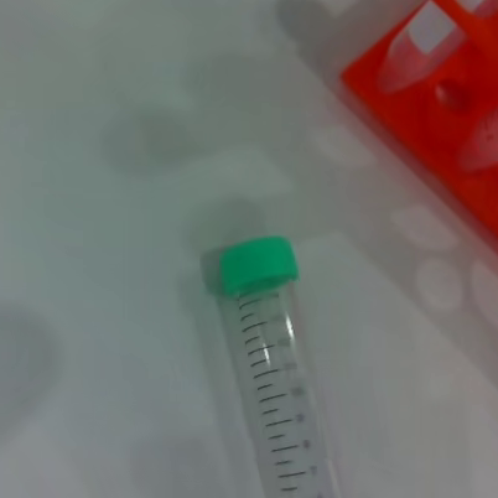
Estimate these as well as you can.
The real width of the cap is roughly 1.3 centimeters.
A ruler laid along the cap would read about 1.9 centimeters.
